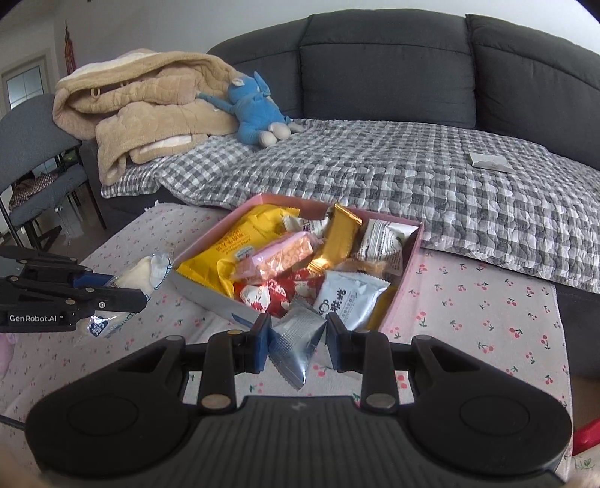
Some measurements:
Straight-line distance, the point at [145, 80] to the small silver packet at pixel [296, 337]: 41.4 inches.
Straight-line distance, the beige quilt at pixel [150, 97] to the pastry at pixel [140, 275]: 34.4 inches.
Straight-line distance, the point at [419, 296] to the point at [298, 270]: 5.4 inches.
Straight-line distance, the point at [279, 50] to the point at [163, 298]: 37.5 inches.
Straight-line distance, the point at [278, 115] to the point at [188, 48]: 39.3 inches.
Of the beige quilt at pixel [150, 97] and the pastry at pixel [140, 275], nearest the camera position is the pastry.
